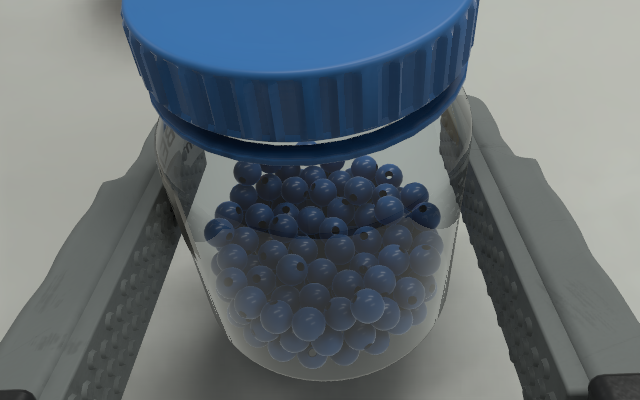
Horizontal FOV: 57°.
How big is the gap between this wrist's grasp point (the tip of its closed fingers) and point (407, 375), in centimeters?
7.6

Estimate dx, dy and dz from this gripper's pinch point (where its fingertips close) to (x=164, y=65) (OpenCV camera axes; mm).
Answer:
(-24, -1, -76)

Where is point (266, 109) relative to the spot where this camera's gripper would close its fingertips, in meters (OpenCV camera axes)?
(-0.008, 0.006, -0.079)

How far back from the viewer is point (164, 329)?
0.623ft

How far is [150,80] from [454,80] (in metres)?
0.053

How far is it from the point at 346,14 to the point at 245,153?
27 millimetres

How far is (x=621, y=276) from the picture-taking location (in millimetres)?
192

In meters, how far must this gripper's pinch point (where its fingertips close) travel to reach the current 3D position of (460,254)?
0.070

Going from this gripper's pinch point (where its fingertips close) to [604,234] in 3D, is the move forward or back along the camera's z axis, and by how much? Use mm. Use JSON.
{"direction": "forward", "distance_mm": 37}

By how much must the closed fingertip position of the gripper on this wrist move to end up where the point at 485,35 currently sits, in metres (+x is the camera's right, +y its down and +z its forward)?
(0.081, -0.061, 0.124)

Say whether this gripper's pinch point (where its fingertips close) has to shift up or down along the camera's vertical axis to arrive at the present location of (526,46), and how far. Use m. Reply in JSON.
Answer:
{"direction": "up", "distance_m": 0.054}

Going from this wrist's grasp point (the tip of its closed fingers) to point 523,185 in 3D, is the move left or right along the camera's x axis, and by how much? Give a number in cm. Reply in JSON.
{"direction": "right", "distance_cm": 4.1}

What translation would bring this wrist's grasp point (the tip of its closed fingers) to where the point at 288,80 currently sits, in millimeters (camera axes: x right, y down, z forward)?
(-5, 2, -83)

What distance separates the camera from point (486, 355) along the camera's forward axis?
17.6 centimetres

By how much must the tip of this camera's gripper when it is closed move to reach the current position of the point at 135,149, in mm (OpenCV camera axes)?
(-78, -2, 83)

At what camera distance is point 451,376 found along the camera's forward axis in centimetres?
17.3

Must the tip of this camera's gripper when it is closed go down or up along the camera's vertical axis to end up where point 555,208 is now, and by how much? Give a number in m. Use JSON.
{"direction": "down", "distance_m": 0.021}

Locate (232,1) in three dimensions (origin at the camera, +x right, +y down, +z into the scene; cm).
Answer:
(-1.4, -3.3, 9.8)

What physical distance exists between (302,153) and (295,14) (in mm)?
22

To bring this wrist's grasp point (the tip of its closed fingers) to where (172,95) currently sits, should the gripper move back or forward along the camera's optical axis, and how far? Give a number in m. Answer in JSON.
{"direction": "back", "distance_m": 0.072}
